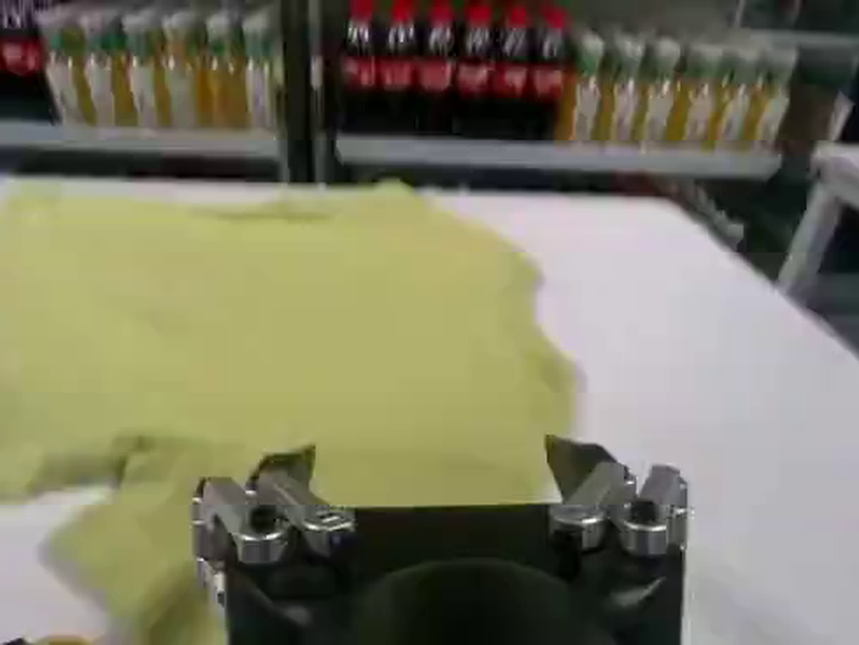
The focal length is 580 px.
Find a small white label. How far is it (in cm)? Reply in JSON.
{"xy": [142, 88], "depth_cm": 108.9}
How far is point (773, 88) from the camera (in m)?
1.11
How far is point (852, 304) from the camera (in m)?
2.11
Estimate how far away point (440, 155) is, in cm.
115.2
